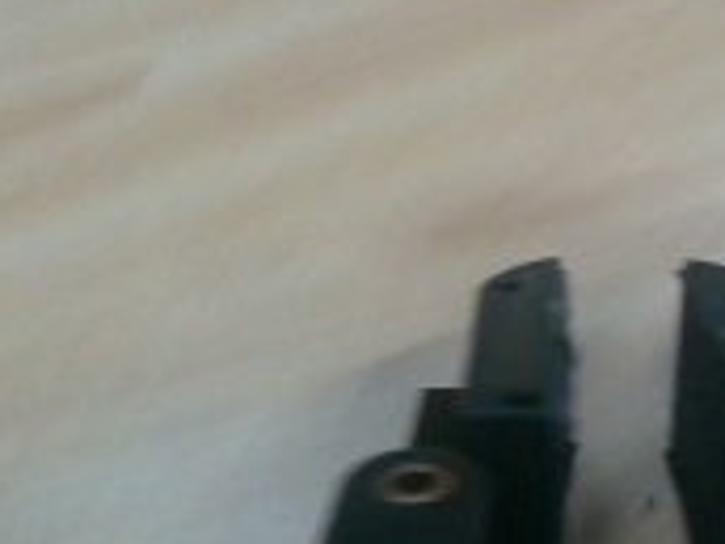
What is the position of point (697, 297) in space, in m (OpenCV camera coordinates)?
(0.034, 0.002, 0.088)

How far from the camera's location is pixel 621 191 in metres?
0.14

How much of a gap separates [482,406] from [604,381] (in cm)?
5.8

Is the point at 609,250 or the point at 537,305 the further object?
the point at 609,250

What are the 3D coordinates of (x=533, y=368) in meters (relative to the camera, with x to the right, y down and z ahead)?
(0.015, 0.009, 0.081)

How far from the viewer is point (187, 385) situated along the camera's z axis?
0.14 m

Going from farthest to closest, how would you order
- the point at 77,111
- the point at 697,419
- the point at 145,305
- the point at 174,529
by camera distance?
1. the point at 77,111
2. the point at 145,305
3. the point at 174,529
4. the point at 697,419

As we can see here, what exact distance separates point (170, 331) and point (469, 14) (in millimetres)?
79

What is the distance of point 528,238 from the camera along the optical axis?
0.14 m

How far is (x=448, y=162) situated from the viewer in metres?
0.15

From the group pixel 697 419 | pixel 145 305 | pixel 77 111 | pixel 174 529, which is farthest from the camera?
pixel 77 111

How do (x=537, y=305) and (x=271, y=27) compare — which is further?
(x=271, y=27)

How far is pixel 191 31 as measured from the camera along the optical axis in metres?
0.18

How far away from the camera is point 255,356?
0.14 meters

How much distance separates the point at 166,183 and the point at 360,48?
0.04m

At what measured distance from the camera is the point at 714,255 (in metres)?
0.14

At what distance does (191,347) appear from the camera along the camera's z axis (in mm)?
144

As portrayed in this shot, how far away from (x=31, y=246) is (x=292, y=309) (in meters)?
0.05

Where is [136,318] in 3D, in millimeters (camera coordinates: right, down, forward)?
(-33, 7, 148)

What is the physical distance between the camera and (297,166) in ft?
0.52

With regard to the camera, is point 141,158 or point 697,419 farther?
point 141,158

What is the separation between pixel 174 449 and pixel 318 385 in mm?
22
